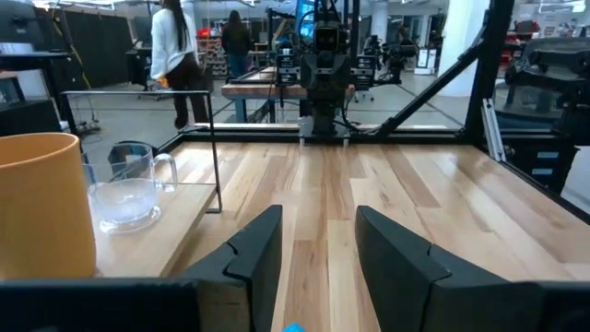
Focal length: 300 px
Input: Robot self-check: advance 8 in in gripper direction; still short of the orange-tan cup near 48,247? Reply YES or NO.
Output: NO
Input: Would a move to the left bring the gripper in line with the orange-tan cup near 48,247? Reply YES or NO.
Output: YES
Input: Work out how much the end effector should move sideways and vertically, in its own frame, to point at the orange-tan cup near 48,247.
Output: 7.7 in left and 3.0 in down
